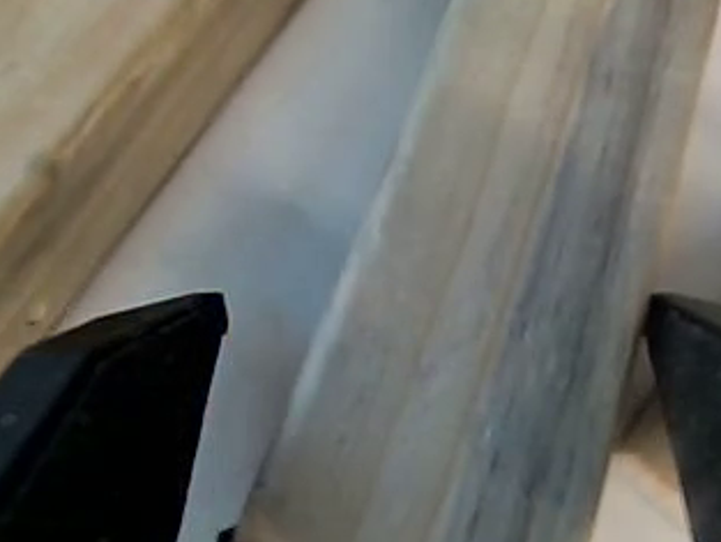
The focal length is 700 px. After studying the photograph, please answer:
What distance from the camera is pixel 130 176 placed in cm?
12.1

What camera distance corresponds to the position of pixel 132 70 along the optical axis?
4.44 inches

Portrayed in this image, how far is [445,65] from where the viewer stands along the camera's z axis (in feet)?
0.339

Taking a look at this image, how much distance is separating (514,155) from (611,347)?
0.031 meters

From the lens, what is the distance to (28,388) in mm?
71

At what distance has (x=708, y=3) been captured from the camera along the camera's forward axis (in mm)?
108

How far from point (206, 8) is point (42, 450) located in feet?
0.261

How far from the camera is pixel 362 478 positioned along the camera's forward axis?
89mm

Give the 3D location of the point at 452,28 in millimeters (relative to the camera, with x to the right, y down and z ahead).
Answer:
(14, -37, 106)

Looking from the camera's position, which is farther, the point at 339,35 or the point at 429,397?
the point at 339,35

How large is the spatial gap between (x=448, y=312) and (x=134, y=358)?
0.041 meters

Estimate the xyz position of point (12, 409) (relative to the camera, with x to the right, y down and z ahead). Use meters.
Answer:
(-0.031, 0.013, 0.069)

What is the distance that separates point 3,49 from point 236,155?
37 millimetres

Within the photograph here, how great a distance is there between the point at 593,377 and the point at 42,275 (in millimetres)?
83

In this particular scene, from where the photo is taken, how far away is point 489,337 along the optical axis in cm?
9.5

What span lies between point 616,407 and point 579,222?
27 mm

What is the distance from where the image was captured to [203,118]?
0.428 ft

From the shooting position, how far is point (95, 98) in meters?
0.110

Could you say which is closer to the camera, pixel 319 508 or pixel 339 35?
pixel 319 508

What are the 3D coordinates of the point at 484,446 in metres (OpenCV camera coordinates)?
(0.016, 0.023, 0.089)

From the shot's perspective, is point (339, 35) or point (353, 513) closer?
point (353, 513)
